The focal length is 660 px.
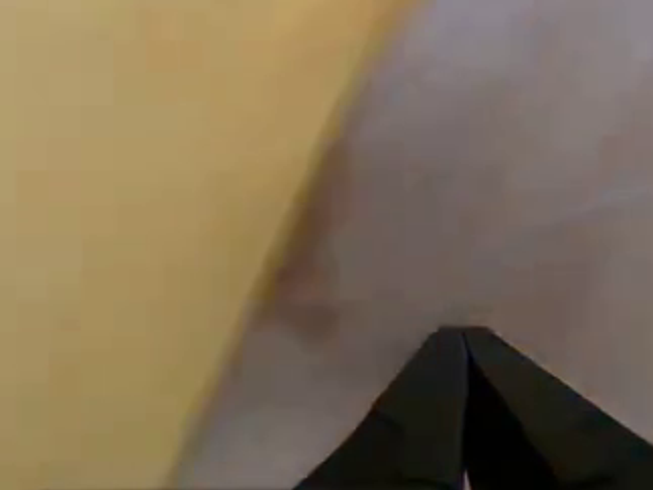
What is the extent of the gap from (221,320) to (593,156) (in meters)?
0.069

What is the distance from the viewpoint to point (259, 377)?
0.117 m

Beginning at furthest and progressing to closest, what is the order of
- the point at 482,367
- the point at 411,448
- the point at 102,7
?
1. the point at 102,7
2. the point at 482,367
3. the point at 411,448

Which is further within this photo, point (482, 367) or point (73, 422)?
point (73, 422)

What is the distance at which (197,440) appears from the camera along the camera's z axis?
0.394 ft

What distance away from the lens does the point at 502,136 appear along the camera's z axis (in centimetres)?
10.5

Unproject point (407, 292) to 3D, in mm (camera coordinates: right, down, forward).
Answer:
(14, 8, 111)

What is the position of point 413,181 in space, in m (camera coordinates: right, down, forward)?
(0.015, -0.011, 0.108)

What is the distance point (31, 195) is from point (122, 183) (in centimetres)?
1.5

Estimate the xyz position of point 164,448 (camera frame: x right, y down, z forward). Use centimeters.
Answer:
(-2.8, 3.6, 12.1)

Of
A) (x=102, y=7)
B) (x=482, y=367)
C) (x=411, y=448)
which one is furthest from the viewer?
(x=102, y=7)

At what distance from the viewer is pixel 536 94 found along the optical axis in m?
0.103

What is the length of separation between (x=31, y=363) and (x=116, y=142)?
0.137ft

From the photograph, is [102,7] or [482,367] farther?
[102,7]

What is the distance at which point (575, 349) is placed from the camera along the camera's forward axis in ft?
0.360

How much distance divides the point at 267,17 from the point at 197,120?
2.0cm

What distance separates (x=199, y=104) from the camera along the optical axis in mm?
109

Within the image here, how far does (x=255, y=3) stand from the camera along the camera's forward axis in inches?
4.14

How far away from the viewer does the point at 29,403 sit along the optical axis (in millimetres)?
122

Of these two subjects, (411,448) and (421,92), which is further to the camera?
(421,92)

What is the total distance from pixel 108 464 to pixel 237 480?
2.3cm

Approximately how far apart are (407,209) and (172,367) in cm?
4.9

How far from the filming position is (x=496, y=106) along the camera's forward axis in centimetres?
10.4
